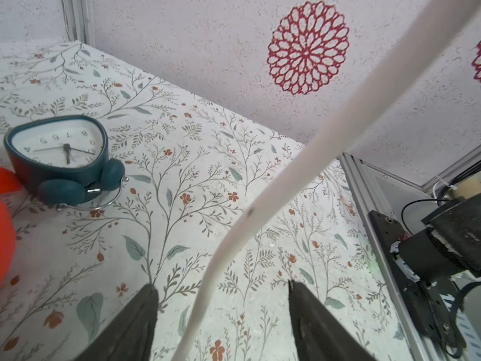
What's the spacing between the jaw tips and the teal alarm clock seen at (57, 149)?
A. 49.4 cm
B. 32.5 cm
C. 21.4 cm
C
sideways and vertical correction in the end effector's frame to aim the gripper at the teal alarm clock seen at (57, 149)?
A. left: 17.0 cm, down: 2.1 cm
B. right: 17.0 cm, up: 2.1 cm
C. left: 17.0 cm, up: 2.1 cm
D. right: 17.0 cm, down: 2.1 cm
C
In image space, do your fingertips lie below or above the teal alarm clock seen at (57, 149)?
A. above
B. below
B
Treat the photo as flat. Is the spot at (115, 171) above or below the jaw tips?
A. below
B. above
B
